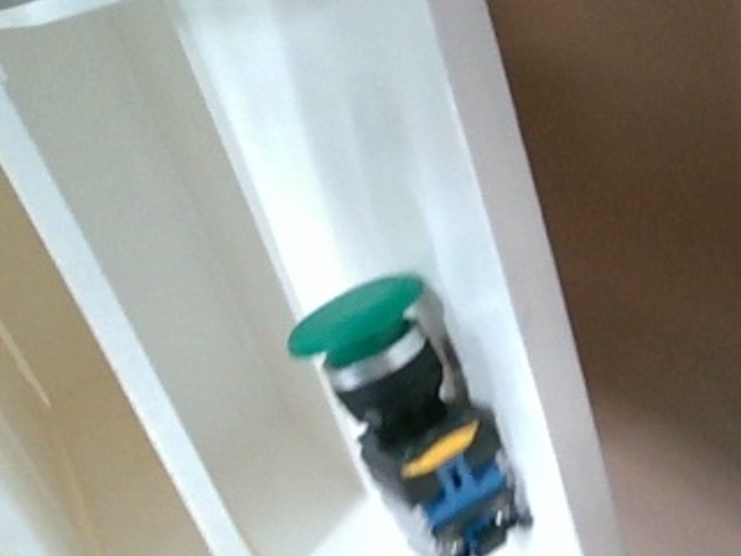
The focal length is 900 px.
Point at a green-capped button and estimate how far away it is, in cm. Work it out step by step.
Position in the image: (360, 323)
Edges: (303, 356), (421, 288)
Size in the image = √((421 - 303)² + (356 - 288)²) = 136 px
True size ≈ 4.5 cm
Distance from the camera = focal length · true size / size in the image = 900 · 4.5 / 136 = 29.8 cm
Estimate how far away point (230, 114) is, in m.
0.372
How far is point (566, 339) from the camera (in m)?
0.206
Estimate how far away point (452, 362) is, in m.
0.307
